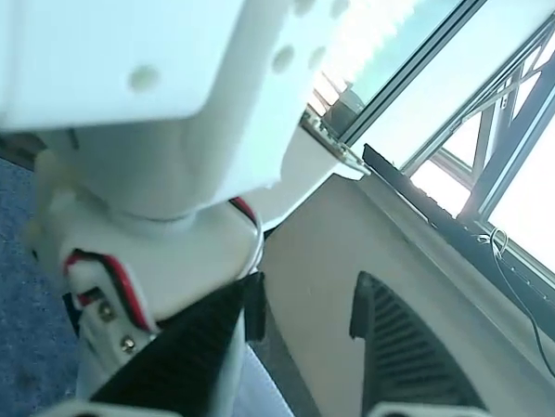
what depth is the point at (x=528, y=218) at Roughly 84.0 centimeters from the viewpoint.
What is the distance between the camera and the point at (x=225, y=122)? 8.8 centimeters from the camera.
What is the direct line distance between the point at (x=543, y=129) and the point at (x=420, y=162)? It's about 26.3 centimeters.
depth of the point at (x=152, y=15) The point at (x=152, y=15) sits about 6.1 centimeters away.
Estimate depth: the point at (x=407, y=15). Roughly 65.4 centimeters.
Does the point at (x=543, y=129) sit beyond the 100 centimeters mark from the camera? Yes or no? no
